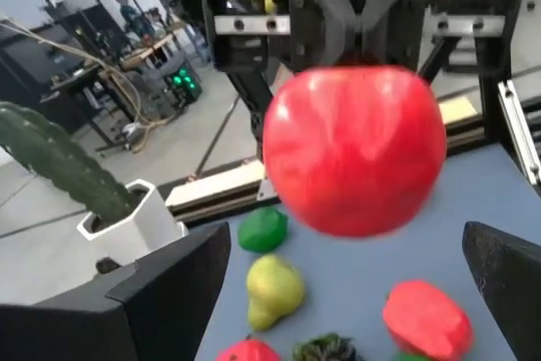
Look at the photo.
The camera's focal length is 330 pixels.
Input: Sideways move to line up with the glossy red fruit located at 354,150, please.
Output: right: 0.002 m
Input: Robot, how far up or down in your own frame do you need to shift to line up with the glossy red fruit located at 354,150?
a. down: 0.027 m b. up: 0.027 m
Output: b.
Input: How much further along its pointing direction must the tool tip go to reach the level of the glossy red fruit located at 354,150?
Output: 0.017 m
